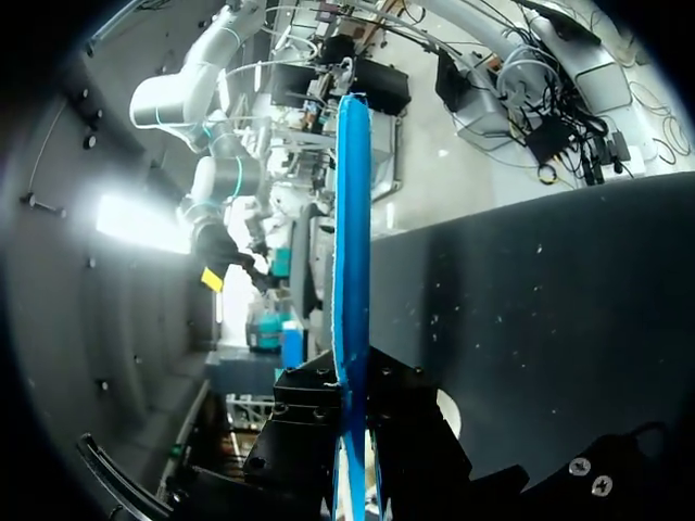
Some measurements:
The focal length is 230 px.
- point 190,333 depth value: 4.05 m.
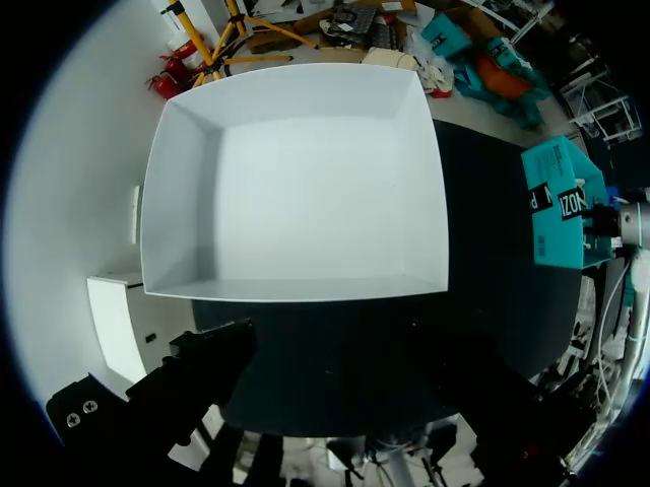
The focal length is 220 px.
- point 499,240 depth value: 0.35 m.
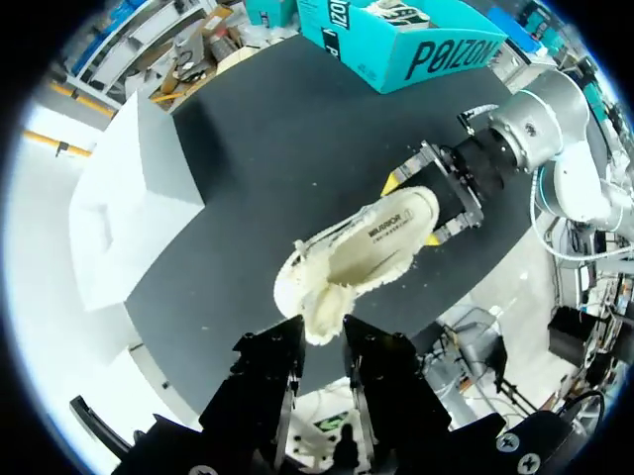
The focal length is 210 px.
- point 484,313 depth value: 0.79 m.
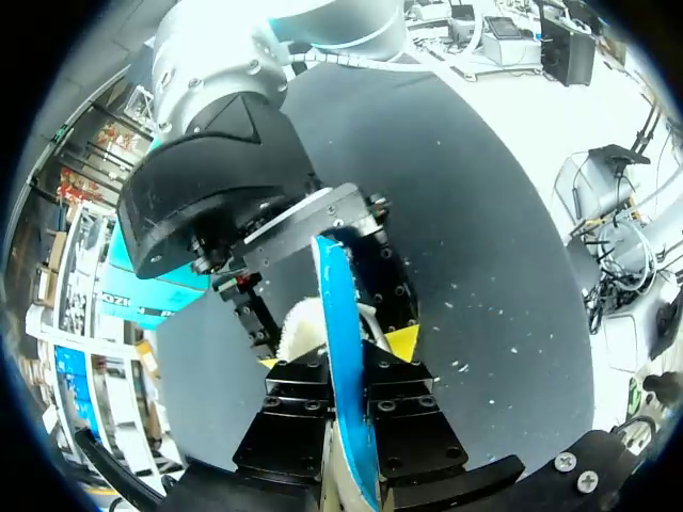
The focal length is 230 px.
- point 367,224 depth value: 0.09 m.
